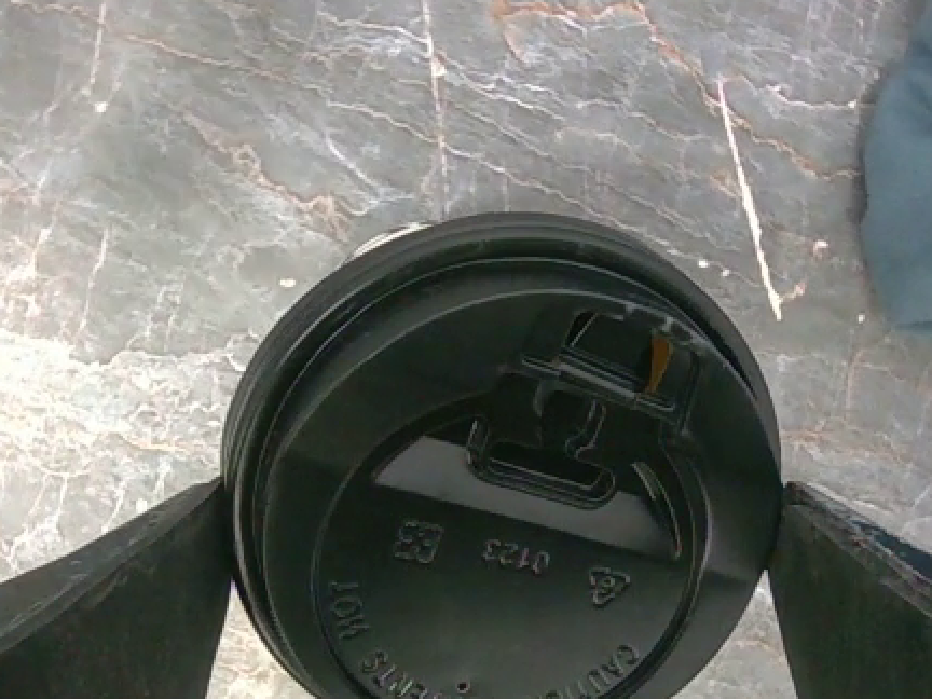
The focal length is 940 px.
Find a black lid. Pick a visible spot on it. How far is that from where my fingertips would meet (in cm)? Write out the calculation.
Where the fingertips would meet: pixel (496, 503), depth ≈ 15.0 cm
Black lid: pixel (501, 428), depth ≈ 13.1 cm
Forward = object depth - fingertip depth = 13.1 - 15.0 = -1.9 cm
Right of the fingertips ≈ 0.1 cm
Down from the fingertips ≈ -1.2 cm
Distance = sqrt(forward^2 + right^2 + down^2) = sqrt((-1.9)^2 + 0.1^2 + (-1.2)^2) = 2.2 cm
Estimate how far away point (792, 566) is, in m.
0.136
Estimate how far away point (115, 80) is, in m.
0.236
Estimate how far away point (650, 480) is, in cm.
13.7
